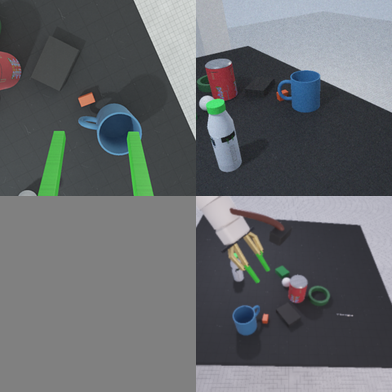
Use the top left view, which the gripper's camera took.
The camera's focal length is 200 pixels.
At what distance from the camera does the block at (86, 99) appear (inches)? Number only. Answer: 16.0
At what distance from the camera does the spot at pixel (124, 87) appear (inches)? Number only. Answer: 16.9
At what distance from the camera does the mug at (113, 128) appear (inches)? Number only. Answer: 17.2
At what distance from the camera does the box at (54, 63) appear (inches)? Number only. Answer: 15.4
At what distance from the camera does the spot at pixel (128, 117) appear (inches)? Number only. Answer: 17.1
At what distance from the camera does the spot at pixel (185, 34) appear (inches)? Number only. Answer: 44.9
